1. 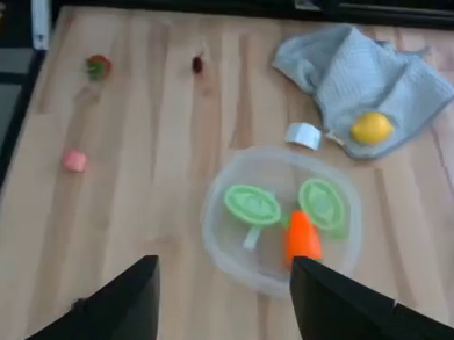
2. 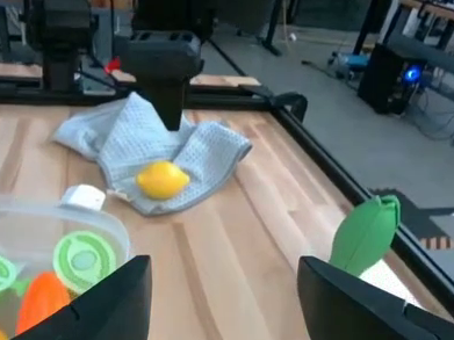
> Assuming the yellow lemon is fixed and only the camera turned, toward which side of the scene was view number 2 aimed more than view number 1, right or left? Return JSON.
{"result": "right"}
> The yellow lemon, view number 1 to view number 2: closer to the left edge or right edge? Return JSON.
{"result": "left edge"}
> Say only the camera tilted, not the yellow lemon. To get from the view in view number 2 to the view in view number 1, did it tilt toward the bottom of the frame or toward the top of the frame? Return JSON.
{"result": "toward the bottom of the frame"}
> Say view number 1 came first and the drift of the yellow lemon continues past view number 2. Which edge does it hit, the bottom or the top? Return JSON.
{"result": "the bottom"}
